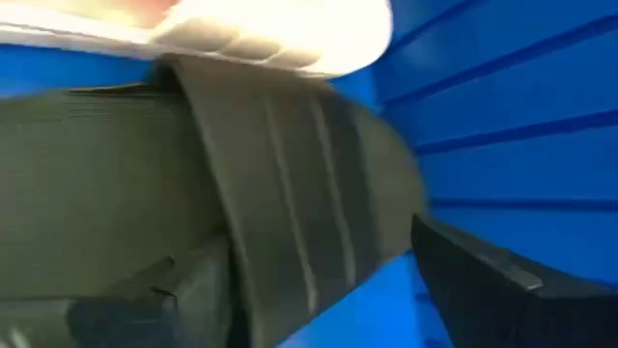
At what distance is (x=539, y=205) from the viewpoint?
0.125 meters

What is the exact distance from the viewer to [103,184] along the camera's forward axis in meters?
0.103

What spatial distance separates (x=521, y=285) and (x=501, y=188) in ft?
0.288

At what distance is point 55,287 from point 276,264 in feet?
0.224

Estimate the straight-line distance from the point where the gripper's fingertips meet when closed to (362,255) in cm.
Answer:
2.3

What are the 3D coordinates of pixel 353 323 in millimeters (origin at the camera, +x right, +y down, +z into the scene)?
(26, 83, 174)

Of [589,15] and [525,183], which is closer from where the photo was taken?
[589,15]

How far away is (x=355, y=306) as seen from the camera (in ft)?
0.574

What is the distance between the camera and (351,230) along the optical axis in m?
0.121

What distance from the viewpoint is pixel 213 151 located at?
3.36 inches

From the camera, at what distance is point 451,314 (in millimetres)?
85

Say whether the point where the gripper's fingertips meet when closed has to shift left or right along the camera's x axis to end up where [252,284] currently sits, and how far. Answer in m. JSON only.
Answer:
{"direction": "left", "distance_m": 0.026}

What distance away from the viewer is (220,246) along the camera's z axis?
0.258ft

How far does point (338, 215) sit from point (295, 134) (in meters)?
0.034

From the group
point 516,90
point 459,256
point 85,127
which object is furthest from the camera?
point 516,90

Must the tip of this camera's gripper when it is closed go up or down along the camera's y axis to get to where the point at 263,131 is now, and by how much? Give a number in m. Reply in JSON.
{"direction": "up", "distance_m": 0.031}

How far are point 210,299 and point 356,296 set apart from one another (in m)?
0.122

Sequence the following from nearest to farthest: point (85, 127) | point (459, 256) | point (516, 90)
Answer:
point (459, 256), point (85, 127), point (516, 90)

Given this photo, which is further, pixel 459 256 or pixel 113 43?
pixel 113 43

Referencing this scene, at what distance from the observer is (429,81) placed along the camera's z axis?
16.1cm

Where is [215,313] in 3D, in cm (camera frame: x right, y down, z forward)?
(-2.2, 3.4, 7.6)

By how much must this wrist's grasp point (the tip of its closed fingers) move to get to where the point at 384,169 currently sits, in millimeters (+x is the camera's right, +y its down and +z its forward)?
(24, -20, 33)

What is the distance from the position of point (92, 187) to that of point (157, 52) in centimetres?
5.5

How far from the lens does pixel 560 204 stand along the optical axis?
11.9cm

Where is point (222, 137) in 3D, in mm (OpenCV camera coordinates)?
(-24, -10, 88)

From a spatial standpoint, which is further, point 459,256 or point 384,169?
point 384,169
